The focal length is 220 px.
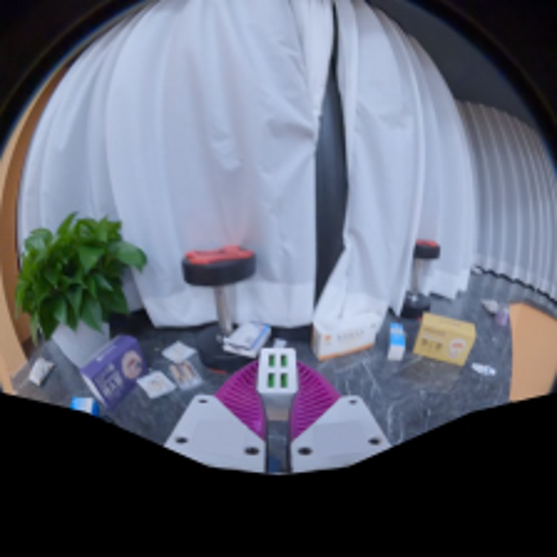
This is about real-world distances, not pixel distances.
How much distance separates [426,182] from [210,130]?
715 millimetres

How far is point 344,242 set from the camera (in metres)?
0.52

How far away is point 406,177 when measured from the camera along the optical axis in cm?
44.2

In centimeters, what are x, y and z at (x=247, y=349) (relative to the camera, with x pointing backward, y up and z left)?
(-44.6, -15.3, 6.7)

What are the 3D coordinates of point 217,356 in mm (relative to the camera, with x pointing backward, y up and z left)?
(-454, -178, 138)

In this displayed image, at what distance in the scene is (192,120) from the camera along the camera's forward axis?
340 mm

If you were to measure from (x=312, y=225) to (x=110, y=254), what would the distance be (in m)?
0.47

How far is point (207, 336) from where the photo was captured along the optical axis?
52.3 centimetres

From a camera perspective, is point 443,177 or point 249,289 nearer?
point 249,289

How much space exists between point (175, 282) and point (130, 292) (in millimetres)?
188

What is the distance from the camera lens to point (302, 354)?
53.7 cm

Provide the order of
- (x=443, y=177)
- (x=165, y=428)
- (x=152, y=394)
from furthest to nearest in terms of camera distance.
(x=443, y=177) > (x=152, y=394) > (x=165, y=428)

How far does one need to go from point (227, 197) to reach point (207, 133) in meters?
0.15

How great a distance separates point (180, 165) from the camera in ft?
1.29

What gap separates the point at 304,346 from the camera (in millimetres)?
565

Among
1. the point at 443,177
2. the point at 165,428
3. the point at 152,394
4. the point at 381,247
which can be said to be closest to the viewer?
the point at 165,428

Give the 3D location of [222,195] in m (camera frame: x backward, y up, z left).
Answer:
(-0.435, 0.178, 0.121)

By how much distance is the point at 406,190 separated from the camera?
0.46 m

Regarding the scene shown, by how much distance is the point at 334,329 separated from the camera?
504 mm

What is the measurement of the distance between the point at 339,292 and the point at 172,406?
479 mm

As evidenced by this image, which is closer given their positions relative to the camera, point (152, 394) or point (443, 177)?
point (152, 394)

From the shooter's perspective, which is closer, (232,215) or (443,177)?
(232,215)

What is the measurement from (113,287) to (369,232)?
0.66m
